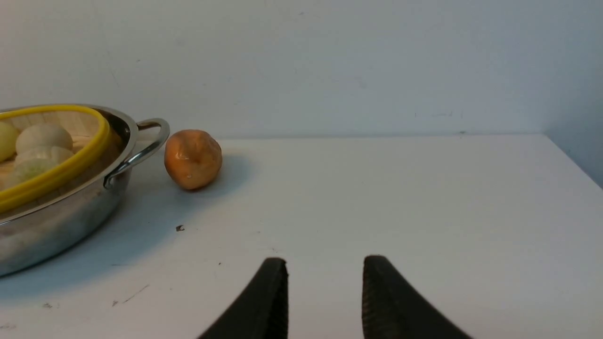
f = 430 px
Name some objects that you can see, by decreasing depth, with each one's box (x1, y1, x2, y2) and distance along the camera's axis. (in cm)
- yellow rimmed basket: [0, 105, 112, 213]; 49.5 cm
- pale round vegetable: [0, 121, 19, 162]; 48.2 cm
- orange brown round fruit: [164, 129, 222, 190]; 45.8 cm
- pale round vegetable: [16, 123, 73, 154]; 44.3 cm
- pale round vegetable: [14, 146, 73, 166]; 42.5 cm
- pale round vegetable: [4, 158, 58, 189]; 40.1 cm
- metal bowl with handle: [0, 105, 170, 276]; 35.8 cm

